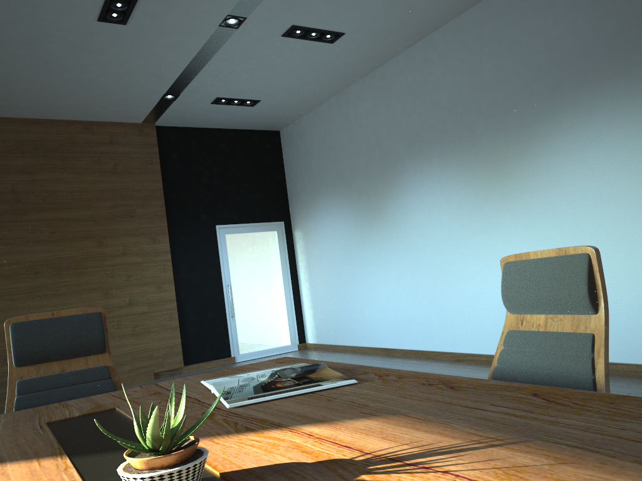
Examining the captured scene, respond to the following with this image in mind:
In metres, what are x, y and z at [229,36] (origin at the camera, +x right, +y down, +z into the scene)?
(-0.94, -2.36, 5.71)

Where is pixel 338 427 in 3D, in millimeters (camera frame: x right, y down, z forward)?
(38, 345, 1187)

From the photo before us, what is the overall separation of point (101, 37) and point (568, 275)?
5.19 m

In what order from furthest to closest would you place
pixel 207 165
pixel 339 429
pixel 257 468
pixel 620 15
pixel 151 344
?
pixel 207 165, pixel 151 344, pixel 620 15, pixel 339 429, pixel 257 468

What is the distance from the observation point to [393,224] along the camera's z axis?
711 cm

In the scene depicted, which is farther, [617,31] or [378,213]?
[378,213]

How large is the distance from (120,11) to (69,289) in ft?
12.7

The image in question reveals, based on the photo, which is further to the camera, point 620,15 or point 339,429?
point 620,15

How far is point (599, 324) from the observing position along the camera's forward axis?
5.32 ft

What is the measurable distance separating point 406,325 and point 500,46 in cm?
340

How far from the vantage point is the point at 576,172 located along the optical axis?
4.91 metres

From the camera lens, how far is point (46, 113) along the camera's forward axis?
23.7 feet

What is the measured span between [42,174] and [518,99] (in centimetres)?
596

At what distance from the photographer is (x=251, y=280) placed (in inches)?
351

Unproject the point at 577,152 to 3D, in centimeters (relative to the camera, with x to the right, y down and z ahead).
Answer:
(226, -100, 488)

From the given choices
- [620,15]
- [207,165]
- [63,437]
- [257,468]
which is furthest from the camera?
[207,165]

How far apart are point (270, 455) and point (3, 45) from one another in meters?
5.72

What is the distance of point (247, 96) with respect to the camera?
297 inches

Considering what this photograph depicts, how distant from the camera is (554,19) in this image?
496 cm

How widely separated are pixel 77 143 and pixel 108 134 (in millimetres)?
448

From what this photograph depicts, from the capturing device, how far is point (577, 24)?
4.78m

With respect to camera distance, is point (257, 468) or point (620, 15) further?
point (620, 15)

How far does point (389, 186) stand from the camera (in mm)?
7112
